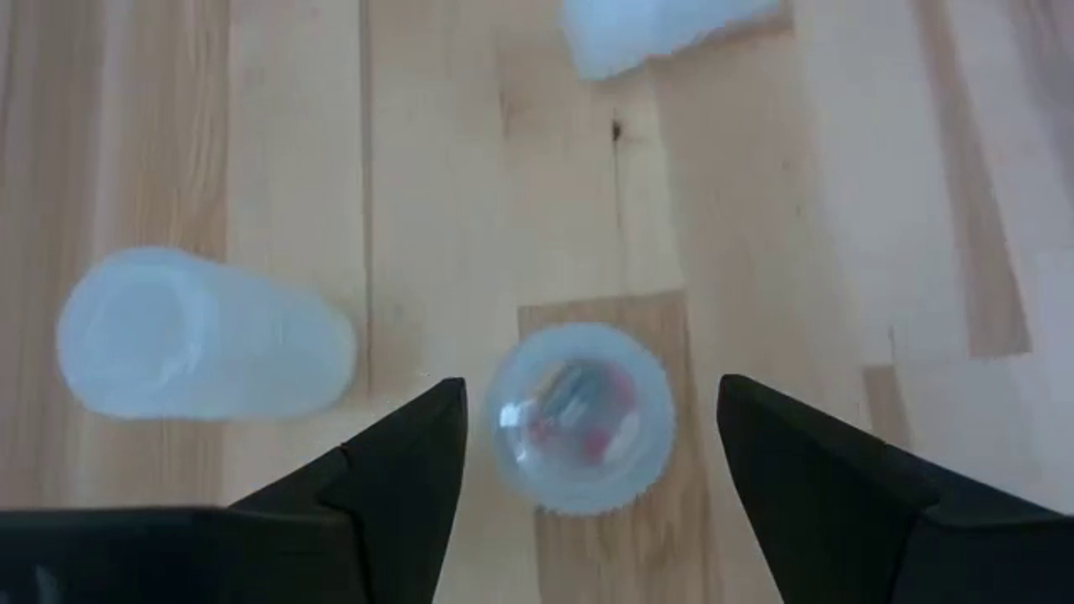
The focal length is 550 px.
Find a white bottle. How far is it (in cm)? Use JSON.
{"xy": [195, 343], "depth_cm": 9.6}
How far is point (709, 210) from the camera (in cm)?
15.3
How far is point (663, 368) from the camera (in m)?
0.15
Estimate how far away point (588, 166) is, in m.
0.16
